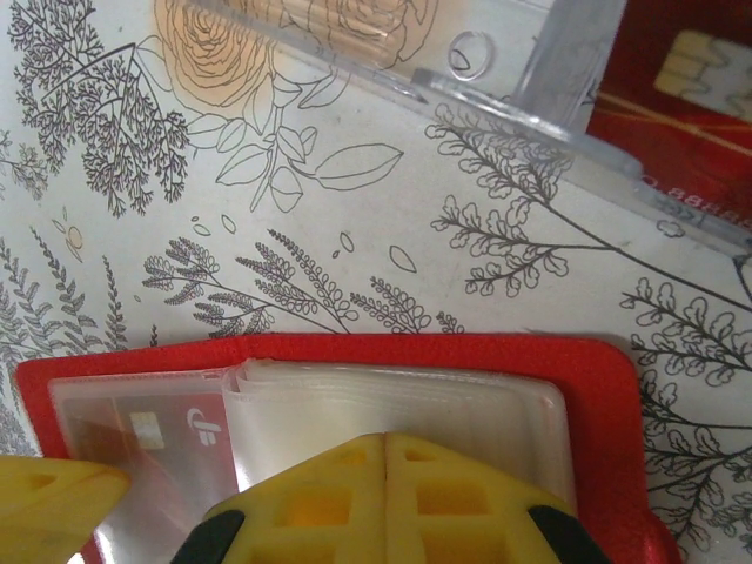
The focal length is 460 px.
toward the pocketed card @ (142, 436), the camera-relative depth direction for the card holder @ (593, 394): farther
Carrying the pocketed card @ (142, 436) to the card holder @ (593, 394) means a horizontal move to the right in the frame.
